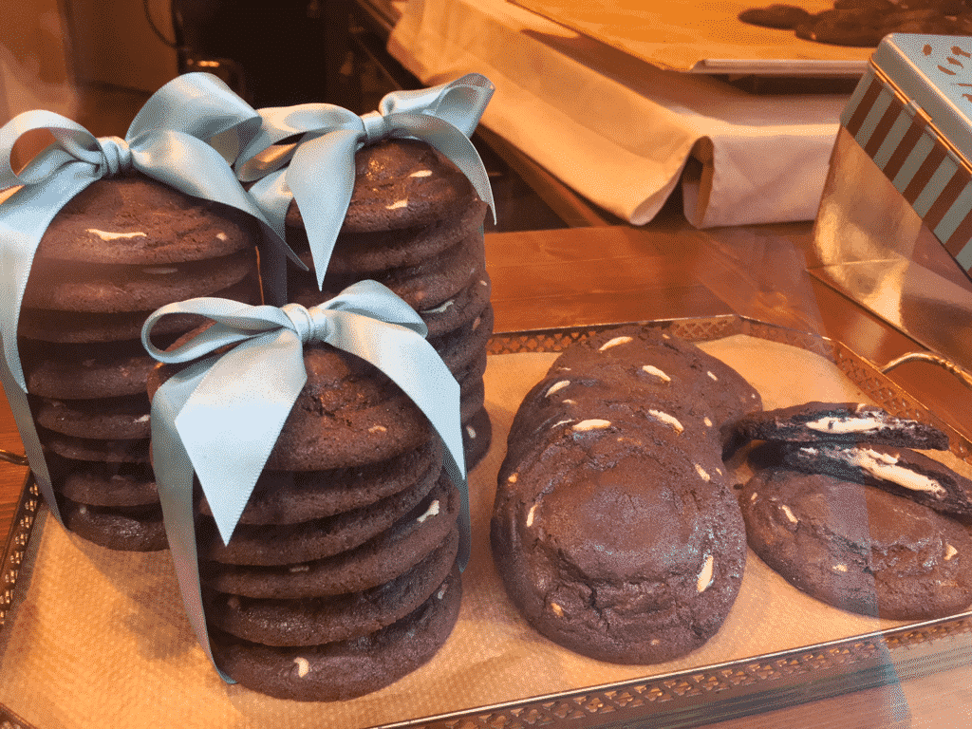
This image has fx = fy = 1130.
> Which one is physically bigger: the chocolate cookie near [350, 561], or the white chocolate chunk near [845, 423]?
the chocolate cookie
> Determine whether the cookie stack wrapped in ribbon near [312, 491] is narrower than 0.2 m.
yes
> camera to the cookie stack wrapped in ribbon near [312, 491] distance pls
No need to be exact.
0.37 m
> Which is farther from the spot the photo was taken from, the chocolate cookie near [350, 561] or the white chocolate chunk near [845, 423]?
the white chocolate chunk
